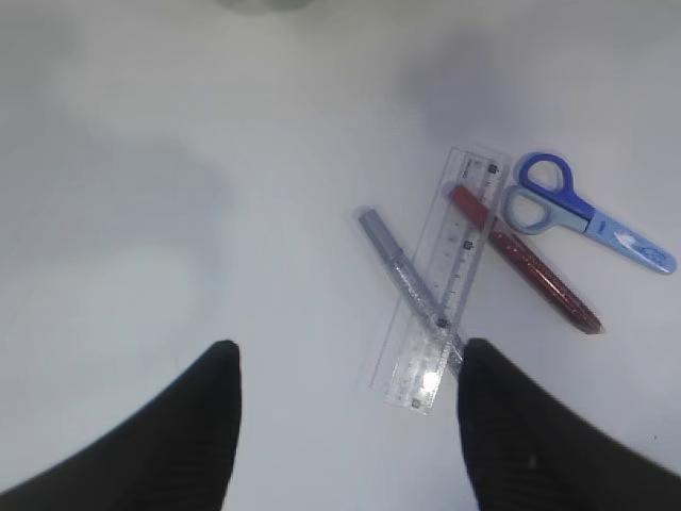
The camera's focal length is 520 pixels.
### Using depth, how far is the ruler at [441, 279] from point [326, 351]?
Roughly 84 mm.

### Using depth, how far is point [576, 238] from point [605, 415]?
Roughly 115 mm.

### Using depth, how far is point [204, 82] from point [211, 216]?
Roughly 81 mm.

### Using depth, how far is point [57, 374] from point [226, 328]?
Roughly 97 mm.

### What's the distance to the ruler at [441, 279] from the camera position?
Roughly 327 mm.

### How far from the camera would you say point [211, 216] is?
Roughly 316 mm.

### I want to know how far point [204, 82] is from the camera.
Roughly 318 mm.

